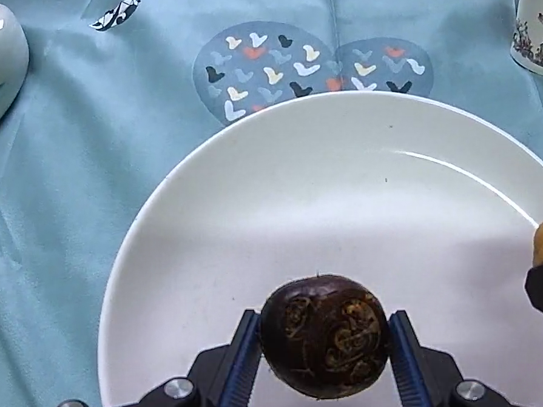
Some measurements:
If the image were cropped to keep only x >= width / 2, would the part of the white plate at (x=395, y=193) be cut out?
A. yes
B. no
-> B
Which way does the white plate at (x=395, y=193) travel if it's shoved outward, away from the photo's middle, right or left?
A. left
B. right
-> B
